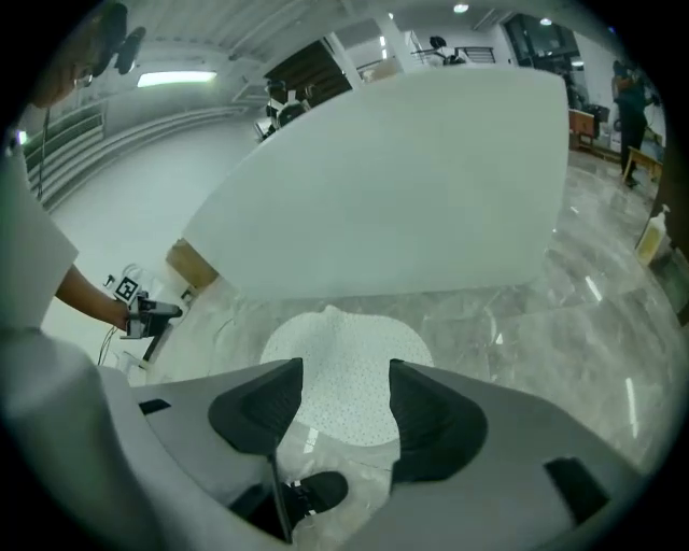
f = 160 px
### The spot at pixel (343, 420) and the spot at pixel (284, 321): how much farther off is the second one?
approx. 415 mm

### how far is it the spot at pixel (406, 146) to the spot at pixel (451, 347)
approx. 544 mm

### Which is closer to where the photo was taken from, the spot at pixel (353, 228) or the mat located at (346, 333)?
the spot at pixel (353, 228)

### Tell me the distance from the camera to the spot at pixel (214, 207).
approx. 545 mm

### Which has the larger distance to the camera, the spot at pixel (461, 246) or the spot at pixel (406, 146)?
the spot at pixel (461, 246)

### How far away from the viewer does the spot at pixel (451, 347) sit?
approx. 409 mm

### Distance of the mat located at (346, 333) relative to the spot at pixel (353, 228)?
approx. 368 mm

